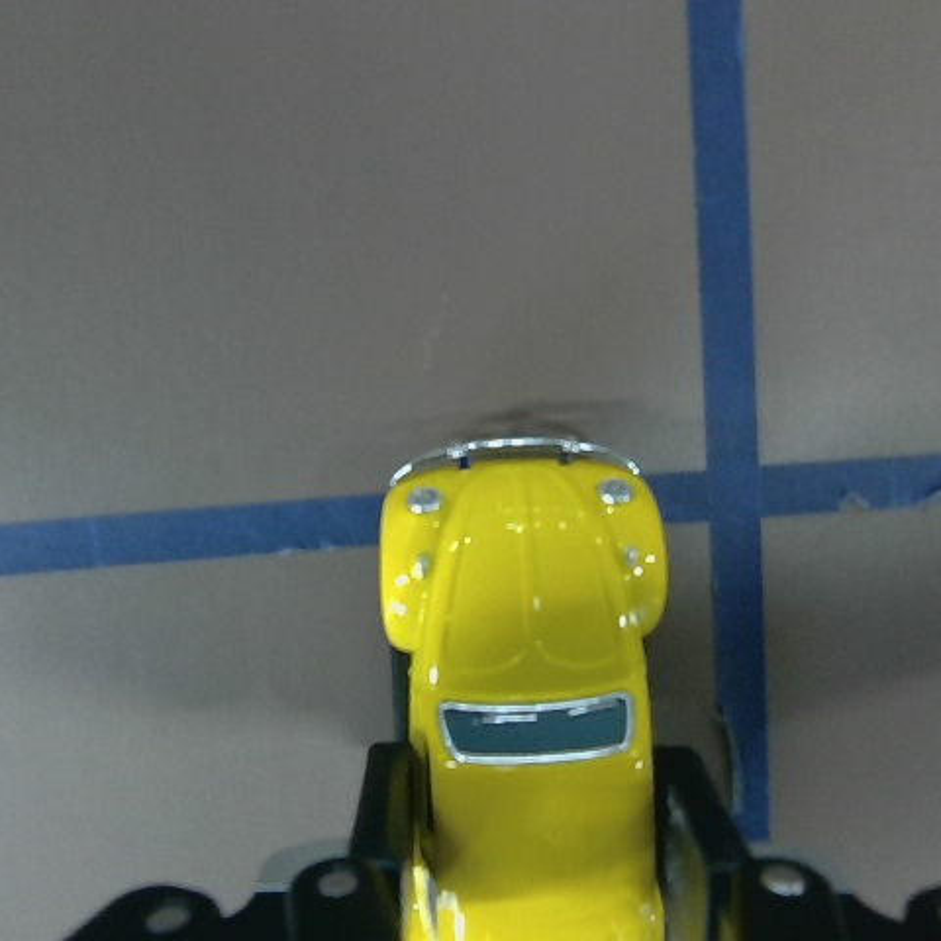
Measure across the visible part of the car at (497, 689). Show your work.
Actual size ≈ 3.7 cm
Opposite edges: (408, 689), (649, 689)
Size in the image = 649 − 408 = 241 px
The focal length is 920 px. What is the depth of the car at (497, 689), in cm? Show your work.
Distance from the camera = focal length × actual size / size in the image = 920 × 3.7 / 241 = 14.1 cm
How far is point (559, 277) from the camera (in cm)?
16.9
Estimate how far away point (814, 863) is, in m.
0.19
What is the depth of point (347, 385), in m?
0.17
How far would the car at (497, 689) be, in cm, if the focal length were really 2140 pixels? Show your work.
Distance from the camera = focal length × actual size / size in the image = 2140 × 3.7 / 241 = 32.9 cm
